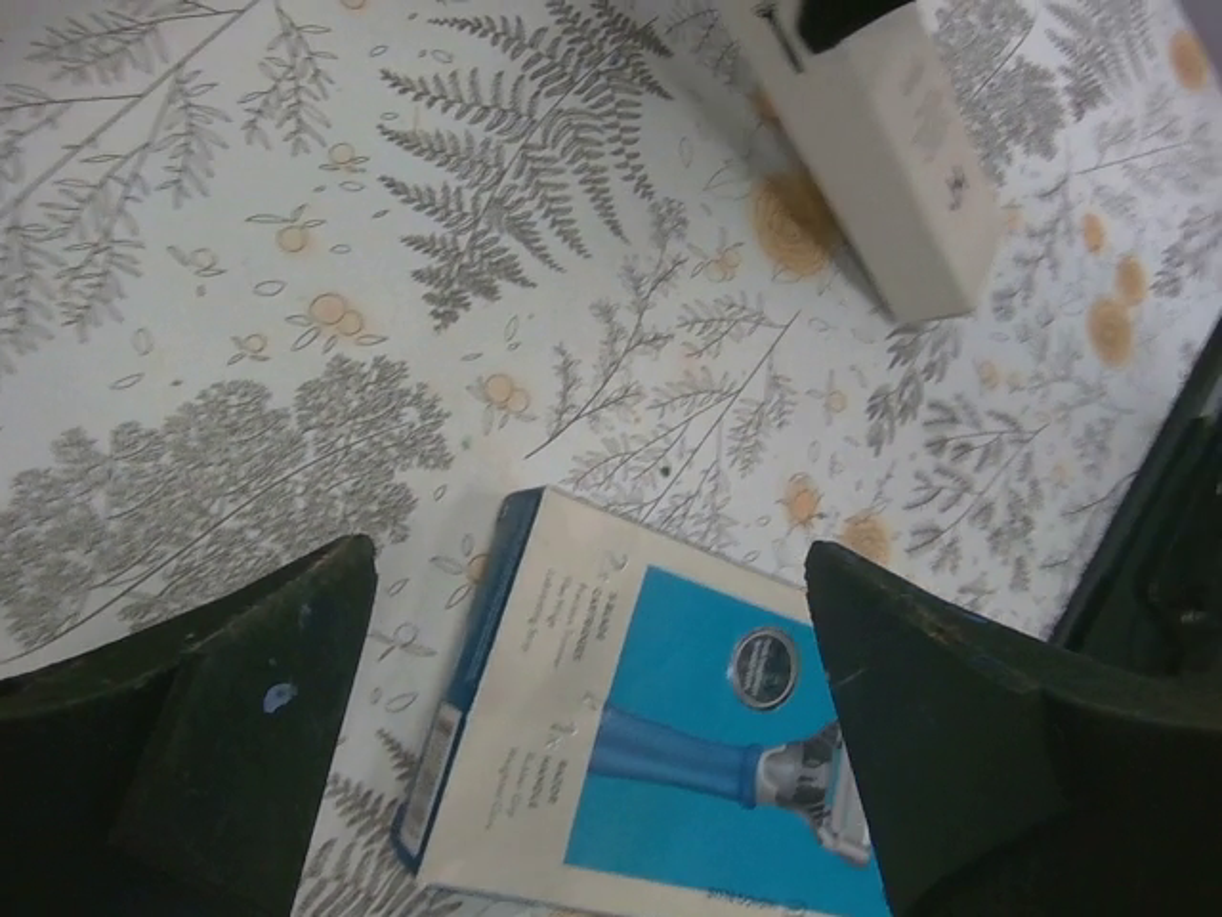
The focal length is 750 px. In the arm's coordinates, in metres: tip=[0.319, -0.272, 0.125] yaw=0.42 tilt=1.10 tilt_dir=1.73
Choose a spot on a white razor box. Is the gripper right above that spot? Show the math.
White razor box: pixel (863, 100)
Going straight down, the gripper lands at: (445, 566)
Gap right in the image ≈ 0.121 m
Gap up in the image ≈ 0.160 m
Image right, in the arm's axes = (cos(yaw), sin(yaw)) = (cos(0.42), sin(0.42)) = (0.913, 0.408)
Image up, in the arm's axes = (-sin(yaw), cos(yaw)) = (-0.408, 0.913)
Move = gap right × image right + gap up × image up = 0.121 × (0.913, 0.408) + 0.160 × (-0.408, 0.913) = (0.045, 0.195) m
New position = tip + move = (0.319, -0.272) + (0.045, 0.195) = (0.364, -0.077) m
Length of the move = √(0.045² + 0.195²) = 0.200 m
Lined up (within 0.02 m)? 0.200 ≥ 0.02, so no
